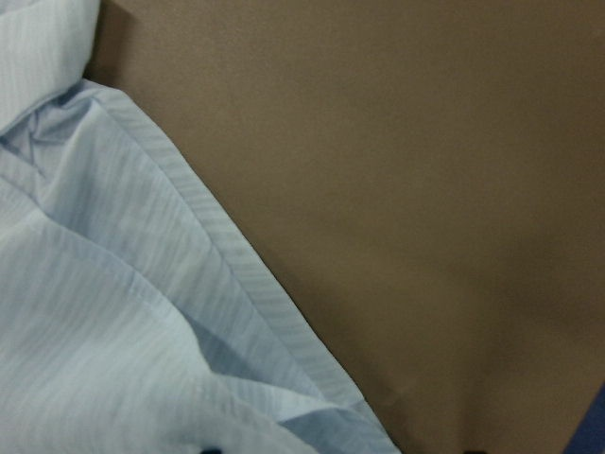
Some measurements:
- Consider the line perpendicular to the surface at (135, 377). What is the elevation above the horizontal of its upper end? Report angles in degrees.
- ~64°
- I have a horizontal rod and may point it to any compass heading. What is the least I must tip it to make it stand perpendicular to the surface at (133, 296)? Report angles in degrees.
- ~86°
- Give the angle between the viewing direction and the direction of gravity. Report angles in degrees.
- ~10°
